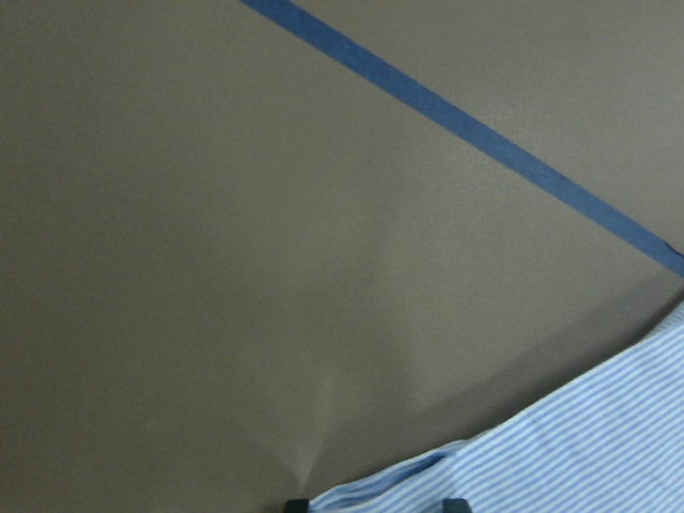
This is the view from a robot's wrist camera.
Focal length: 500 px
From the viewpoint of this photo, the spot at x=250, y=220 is 15.9 centimetres away.
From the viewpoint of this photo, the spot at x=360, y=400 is 16.3 centimetres away.
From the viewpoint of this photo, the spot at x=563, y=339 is 18.9 centimetres away.
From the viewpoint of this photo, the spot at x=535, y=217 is 19.2 centimetres away.
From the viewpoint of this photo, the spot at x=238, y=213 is 15.8 centimetres away.
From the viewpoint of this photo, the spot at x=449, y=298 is 17.7 centimetres away.
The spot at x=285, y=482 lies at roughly 15.3 centimetres from the camera.
